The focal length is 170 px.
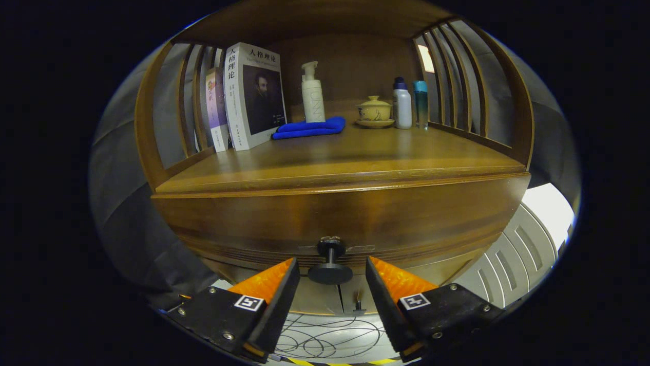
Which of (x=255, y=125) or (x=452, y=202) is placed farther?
(x=255, y=125)

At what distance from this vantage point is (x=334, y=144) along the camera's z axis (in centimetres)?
22.2

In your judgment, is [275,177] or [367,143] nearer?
[275,177]

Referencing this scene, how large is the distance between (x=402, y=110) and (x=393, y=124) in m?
0.049

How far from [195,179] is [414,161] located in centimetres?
24.5

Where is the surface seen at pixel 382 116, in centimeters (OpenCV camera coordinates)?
(11.5, -15.6, 30.6)

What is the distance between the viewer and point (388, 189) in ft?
0.389

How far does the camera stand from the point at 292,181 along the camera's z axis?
0.429ft

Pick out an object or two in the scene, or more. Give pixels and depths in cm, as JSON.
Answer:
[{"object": "drawer", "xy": [336, 223], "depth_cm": 13.4}]

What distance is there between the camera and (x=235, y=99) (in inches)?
8.88

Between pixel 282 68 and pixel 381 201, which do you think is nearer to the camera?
pixel 381 201

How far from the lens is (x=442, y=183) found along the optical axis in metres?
0.114

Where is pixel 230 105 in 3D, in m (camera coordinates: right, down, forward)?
(-0.168, -0.158, 0.233)

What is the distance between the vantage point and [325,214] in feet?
0.428

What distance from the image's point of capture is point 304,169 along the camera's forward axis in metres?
0.145

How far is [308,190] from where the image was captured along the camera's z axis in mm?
126

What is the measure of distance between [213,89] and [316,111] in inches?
9.47

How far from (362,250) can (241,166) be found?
0.167 metres
